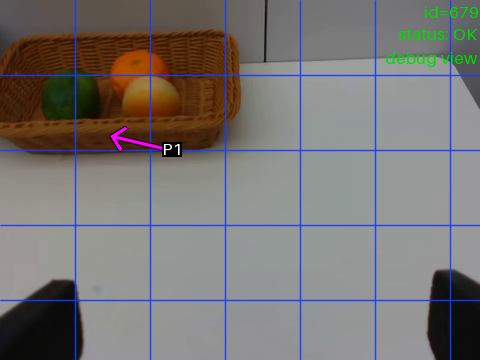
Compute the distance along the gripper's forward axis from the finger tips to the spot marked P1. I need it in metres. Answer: About 0.391 m
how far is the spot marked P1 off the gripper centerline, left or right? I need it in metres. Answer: 0.145 m to the left
